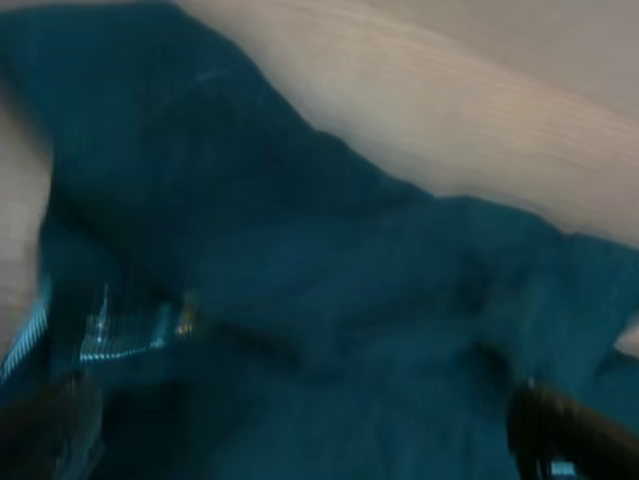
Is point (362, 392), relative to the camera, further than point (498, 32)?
No

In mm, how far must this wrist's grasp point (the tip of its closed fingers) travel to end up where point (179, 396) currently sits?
180

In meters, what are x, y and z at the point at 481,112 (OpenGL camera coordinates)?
(0.142, 0.112, -0.383)

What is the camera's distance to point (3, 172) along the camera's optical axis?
24.4cm

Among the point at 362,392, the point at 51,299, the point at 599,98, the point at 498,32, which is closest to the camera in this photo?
the point at 51,299

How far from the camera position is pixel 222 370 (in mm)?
261

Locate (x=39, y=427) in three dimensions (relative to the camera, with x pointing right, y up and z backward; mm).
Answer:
(-49, -32, -73)

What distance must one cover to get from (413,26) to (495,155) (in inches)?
5.20

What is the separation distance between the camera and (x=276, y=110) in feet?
1.006

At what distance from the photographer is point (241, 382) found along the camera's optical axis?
0.262 meters

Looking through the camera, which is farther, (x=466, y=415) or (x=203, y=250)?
(x=466, y=415)

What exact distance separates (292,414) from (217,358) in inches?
2.29

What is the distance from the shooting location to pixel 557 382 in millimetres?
350

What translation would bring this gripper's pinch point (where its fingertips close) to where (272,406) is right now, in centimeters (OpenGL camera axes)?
(-2.6, -6.8, -16.9)

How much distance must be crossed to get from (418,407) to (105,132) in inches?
10.78

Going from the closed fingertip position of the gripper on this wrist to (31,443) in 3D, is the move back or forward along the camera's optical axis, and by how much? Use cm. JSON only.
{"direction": "back", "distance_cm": 2.4}

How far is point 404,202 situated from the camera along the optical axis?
1.082ft

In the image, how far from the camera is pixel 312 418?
27.2 centimetres

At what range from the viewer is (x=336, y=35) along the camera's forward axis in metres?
0.342

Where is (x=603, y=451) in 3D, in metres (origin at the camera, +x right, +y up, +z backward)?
(0.044, -0.033, -0.067)

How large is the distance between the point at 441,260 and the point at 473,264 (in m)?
0.030

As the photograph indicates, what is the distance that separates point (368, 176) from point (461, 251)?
93 mm

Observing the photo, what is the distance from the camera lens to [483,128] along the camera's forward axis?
1.248ft

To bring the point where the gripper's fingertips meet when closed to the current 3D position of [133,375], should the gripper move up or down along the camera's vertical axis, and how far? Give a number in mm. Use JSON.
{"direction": "down", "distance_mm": 43}

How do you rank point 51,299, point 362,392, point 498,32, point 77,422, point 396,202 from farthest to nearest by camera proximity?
point 498,32 → point 396,202 → point 362,392 → point 51,299 → point 77,422

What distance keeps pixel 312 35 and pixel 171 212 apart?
0.180 meters

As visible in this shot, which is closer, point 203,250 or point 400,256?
point 203,250
